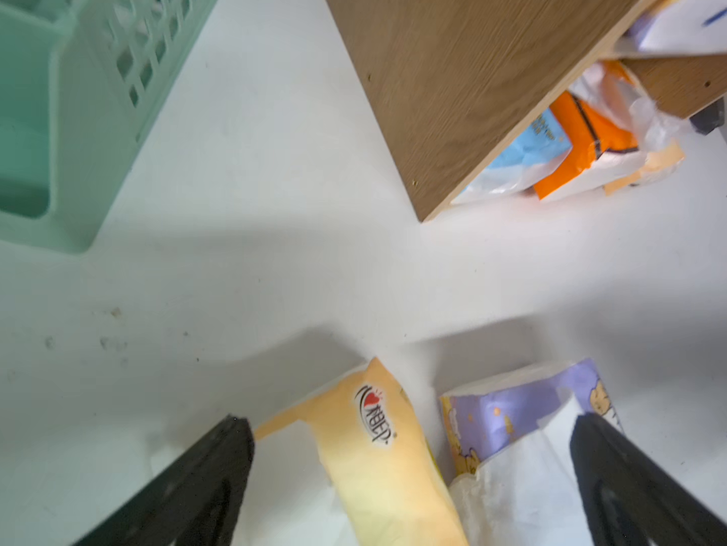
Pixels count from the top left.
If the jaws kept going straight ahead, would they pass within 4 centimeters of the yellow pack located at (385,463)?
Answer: no
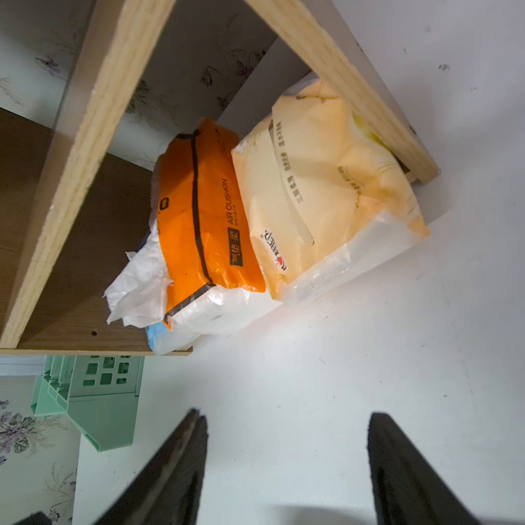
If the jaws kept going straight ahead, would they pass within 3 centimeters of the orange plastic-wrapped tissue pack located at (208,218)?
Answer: no
